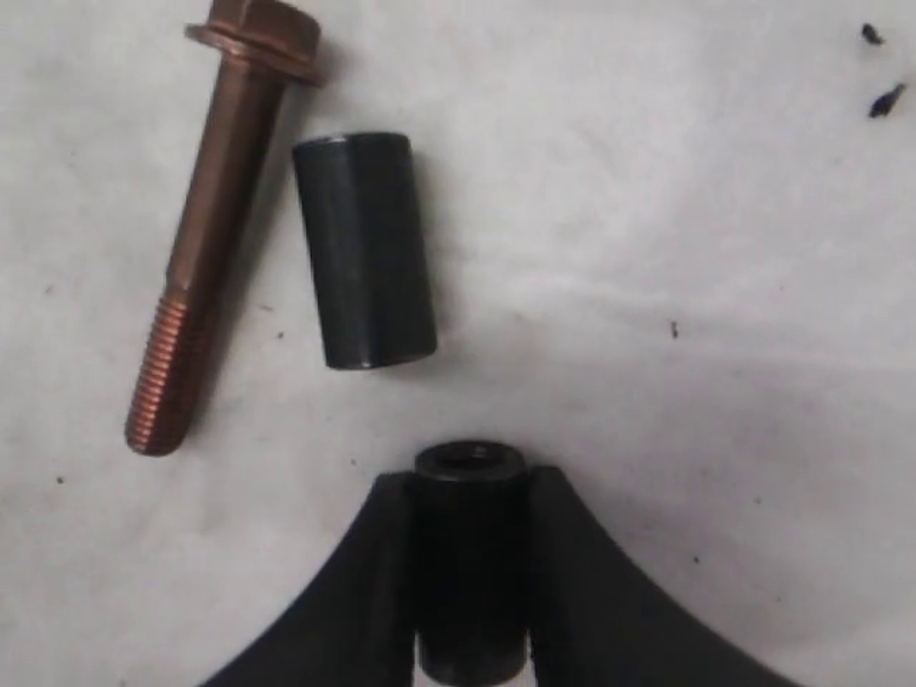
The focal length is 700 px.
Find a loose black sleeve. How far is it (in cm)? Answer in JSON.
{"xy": [367, 252], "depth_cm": 10.0}
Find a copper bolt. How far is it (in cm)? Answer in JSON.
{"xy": [216, 228], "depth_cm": 10.7}
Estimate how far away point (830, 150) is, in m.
0.109
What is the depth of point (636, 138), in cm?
11.0
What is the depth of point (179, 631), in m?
0.125
